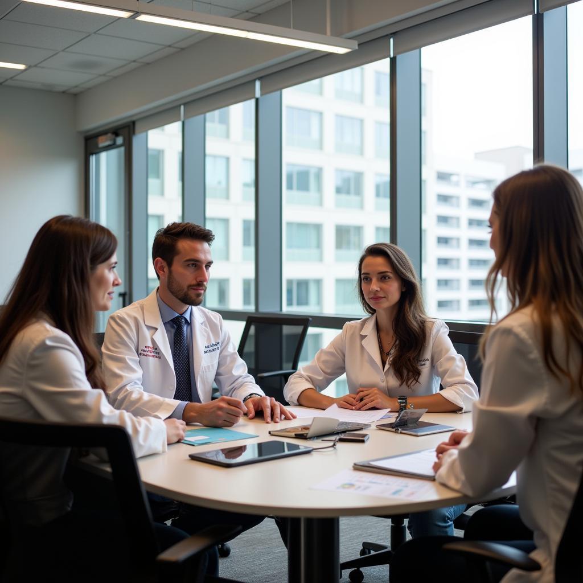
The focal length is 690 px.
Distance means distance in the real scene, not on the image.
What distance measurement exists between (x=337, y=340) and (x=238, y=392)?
1.60 feet

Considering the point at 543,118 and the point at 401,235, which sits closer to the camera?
the point at 543,118

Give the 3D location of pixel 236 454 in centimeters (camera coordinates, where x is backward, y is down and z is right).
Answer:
(-171, 40, -14)

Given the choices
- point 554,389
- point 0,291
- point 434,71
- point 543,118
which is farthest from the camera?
point 0,291

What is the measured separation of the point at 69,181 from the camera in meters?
7.29

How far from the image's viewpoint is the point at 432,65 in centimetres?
457

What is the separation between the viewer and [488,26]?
3.57m

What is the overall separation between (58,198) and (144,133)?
1.31 metres

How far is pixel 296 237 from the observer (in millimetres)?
11922

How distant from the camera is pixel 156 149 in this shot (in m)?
7.29

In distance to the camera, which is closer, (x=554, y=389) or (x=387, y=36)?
(x=554, y=389)

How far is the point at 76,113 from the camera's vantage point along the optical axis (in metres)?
7.29

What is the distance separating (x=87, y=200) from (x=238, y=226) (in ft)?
12.6

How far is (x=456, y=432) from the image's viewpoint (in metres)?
1.72

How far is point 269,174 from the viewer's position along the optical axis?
5258mm

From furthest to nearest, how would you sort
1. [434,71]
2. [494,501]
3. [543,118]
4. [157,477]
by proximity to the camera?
[434,71], [543,118], [494,501], [157,477]

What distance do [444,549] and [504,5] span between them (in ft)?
9.95

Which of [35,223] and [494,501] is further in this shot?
[35,223]

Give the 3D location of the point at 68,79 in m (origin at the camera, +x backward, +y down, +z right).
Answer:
(-6.54, -2.01, -2.12)

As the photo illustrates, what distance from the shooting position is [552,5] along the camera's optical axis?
3268 millimetres

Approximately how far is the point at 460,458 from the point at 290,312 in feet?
12.1

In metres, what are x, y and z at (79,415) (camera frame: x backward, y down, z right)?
(-1.58, 0.28, -0.49)

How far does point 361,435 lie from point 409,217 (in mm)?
2454
